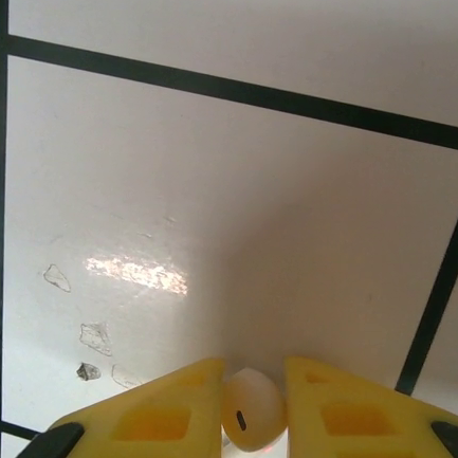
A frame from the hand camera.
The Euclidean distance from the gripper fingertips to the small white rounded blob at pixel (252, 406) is 0.7 cm.
